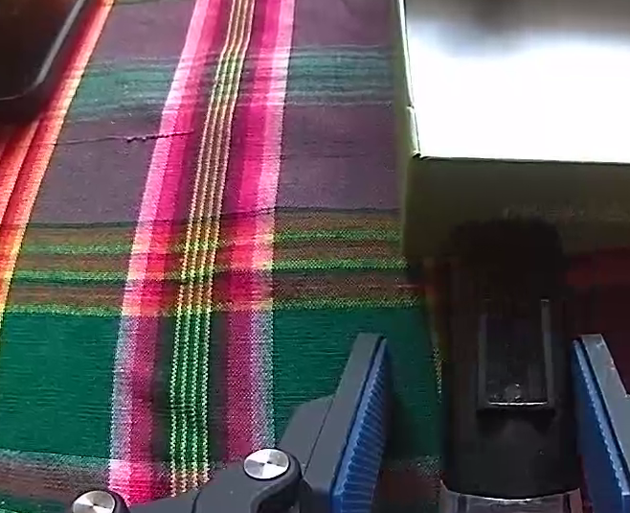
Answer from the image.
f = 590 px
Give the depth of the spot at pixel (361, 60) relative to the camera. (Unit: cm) Somewhere near 18.4 centimetres.
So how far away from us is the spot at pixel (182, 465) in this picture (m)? Its depth is about 0.123 metres.
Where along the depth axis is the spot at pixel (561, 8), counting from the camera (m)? Close to 0.195 metres.
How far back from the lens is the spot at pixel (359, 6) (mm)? I'd estimate 201 millimetres.
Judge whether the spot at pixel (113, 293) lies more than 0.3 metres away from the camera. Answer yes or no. no
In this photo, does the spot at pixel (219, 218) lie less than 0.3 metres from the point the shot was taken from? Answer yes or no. yes
